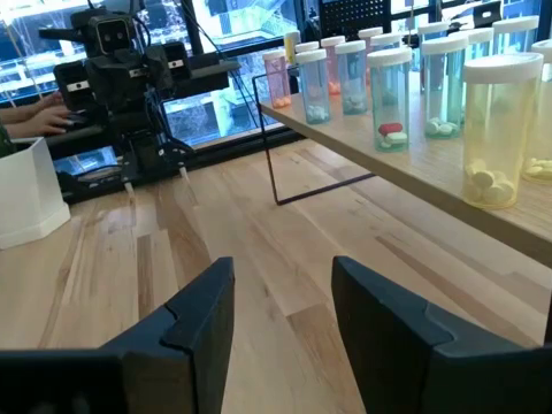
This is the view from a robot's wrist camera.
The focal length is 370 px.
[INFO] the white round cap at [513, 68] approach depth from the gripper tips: 2 inches
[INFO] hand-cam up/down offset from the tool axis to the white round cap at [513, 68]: 2 inches up
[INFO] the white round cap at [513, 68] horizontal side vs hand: right
